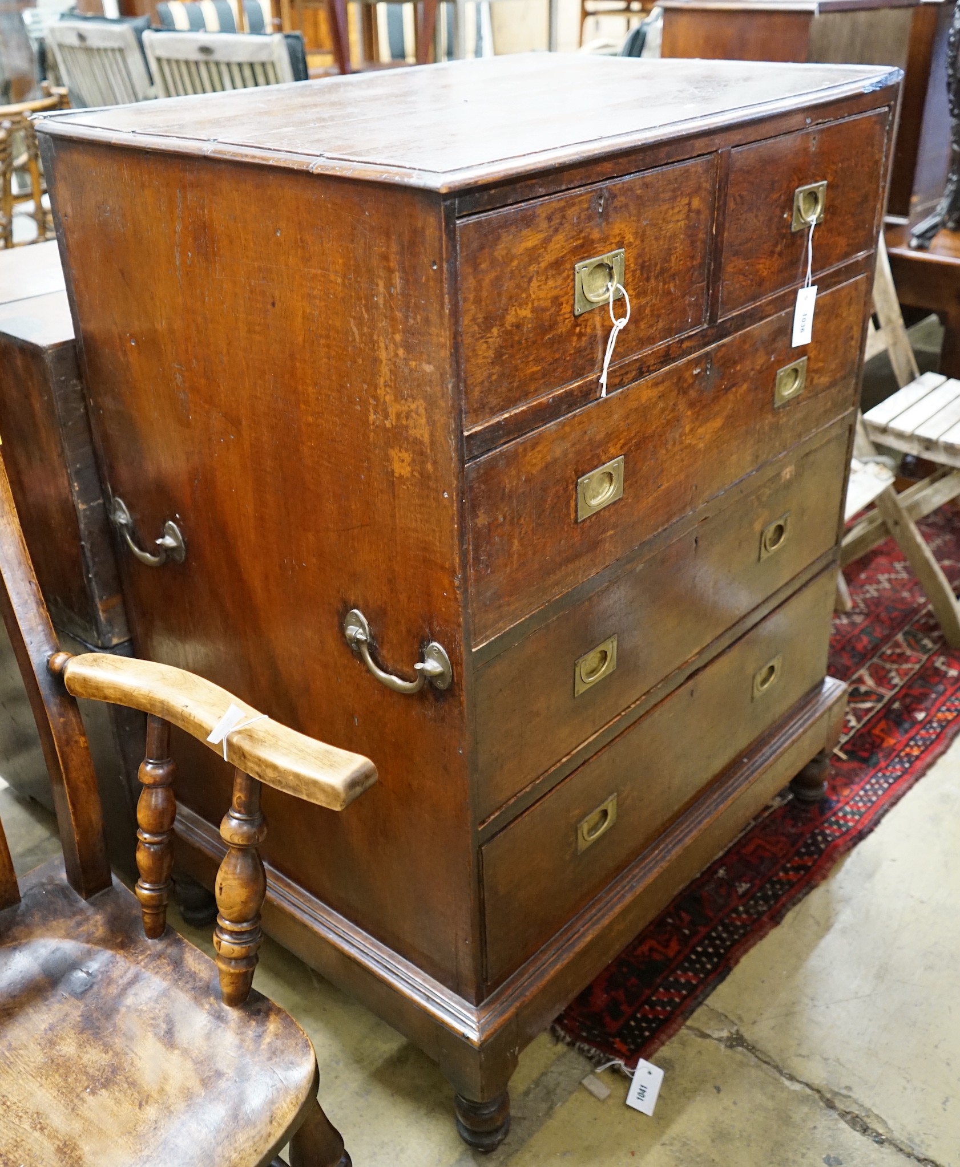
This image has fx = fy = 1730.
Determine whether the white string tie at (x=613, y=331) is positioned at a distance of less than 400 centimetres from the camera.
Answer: yes
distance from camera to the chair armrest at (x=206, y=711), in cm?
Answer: 178.1 centimetres
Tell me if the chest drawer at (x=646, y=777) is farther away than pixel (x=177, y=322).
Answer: yes
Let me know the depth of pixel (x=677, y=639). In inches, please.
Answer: 90.1 inches
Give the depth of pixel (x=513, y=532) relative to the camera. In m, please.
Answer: 1.894 metres
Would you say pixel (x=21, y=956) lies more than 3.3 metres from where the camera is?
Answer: no
